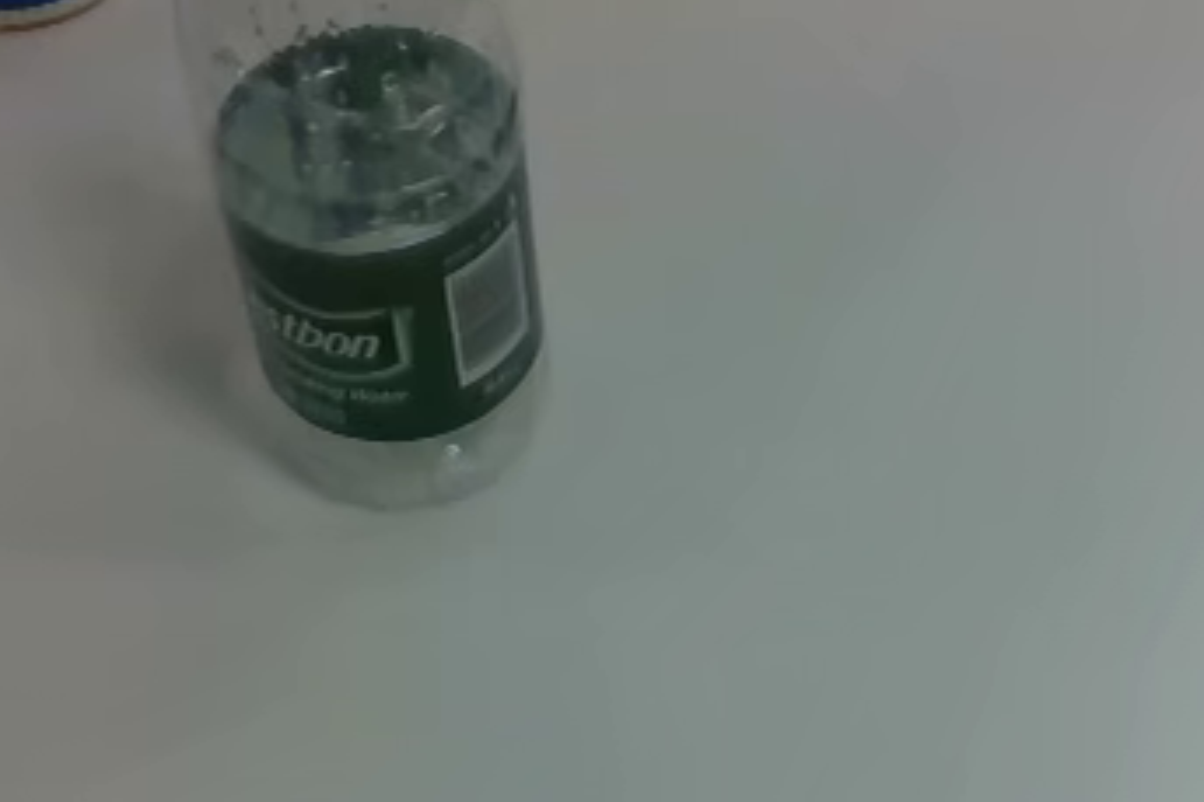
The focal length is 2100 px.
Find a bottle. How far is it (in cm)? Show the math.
Pixel: (351, 71)
Endpoints: (215, 159), (516, 95)
Span in the image = sqrt((516 - 215)**2 + (159 - 95)**2) = 308 px
Actual span ~ 5.5 cm
Depth = focal length * actual span / span in the image = 2100 * 5.5 / 308 = 37.5 cm
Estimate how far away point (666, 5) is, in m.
0.554
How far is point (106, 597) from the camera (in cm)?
43.4
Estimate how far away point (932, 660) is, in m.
0.429
